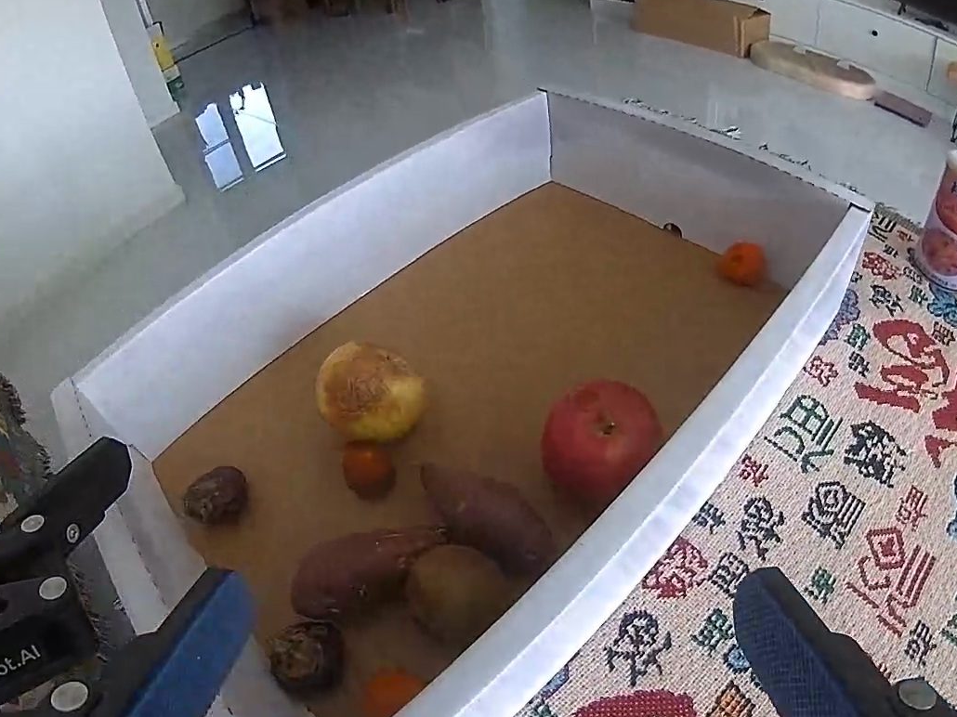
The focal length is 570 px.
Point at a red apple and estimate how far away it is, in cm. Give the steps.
Pixel: (599, 441)
Endpoints: (552, 485), (640, 391)
Size in pixels = √((640 − 552)² + (485 − 391)²) = 129 px
Actual size ≈ 6.7 cm
Depth = focal length × actual size / size in pixels = 570 × 6.7 / 129 = 29.6 cm
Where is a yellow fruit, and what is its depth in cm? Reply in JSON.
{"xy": [372, 390], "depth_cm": 32.2}
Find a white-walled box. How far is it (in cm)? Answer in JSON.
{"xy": [760, 362], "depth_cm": 24.2}
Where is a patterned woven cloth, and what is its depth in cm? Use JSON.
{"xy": [946, 605], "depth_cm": 23.9}
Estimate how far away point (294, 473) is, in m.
0.35
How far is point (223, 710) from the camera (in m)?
0.17
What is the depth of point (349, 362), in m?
0.33
